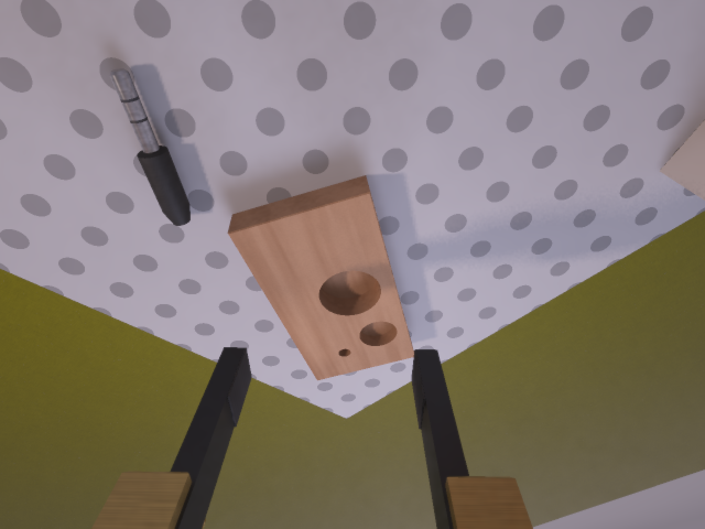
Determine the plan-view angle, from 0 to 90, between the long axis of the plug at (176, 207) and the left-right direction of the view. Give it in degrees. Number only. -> 86
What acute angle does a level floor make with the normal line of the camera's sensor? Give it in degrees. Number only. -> 49
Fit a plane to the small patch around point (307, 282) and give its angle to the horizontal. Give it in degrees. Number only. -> 0
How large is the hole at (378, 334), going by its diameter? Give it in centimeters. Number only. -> 2.2
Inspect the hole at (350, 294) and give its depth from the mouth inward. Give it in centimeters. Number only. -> 1.4
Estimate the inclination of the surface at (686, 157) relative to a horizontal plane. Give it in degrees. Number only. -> 90
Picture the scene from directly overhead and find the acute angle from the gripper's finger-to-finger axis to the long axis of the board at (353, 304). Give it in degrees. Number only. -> 75
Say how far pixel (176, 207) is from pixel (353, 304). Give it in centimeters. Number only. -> 10.4
